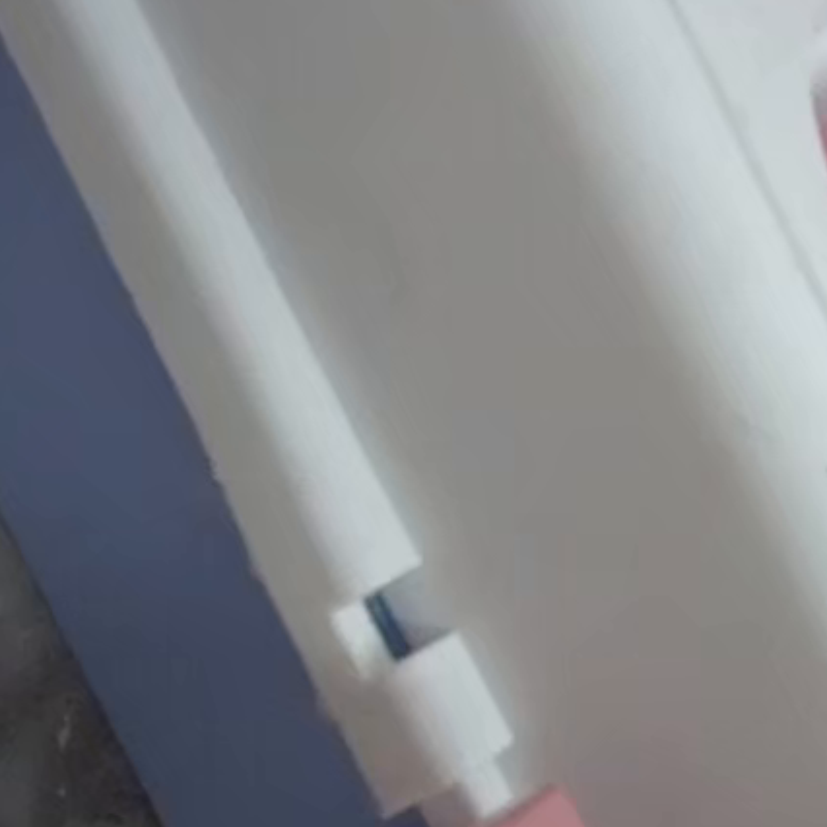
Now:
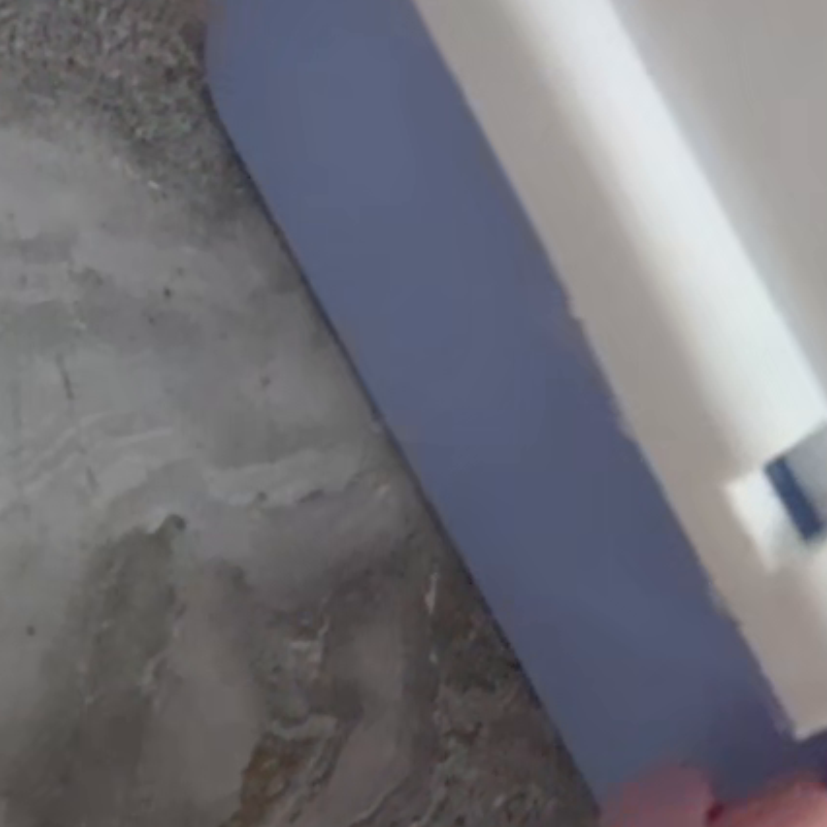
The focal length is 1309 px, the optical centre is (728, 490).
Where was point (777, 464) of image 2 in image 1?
[374, 598]
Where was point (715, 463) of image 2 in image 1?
[323, 594]
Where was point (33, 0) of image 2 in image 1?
out of view
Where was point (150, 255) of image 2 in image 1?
out of view
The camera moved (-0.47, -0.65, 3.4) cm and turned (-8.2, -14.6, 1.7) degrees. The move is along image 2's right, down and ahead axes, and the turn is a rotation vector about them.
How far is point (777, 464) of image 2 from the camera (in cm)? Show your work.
Match in image 1: (374, 598)
Lens distortion: small
Corrected for the turn = (374, 598) rotated by (8.2, 14.6, -1.7) degrees = (717, 414)
Parallax in x = 717 - 777 = -60 px
Pixels from centre = 717 - 728 = -11 px
Depth = (focal length · move right - pixels from centre · move ahead) / parallax = (1309 · (-0.47) - (-11) · 3.4) / (-60) = (-615.23 - (-37.4)) / (-60) = -577.83 / (-60) = 9.6 cm
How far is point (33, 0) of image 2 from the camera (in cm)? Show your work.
Match in image 1: out of view, so can't triangulate
Estimated depth ≈ 15.7 cm
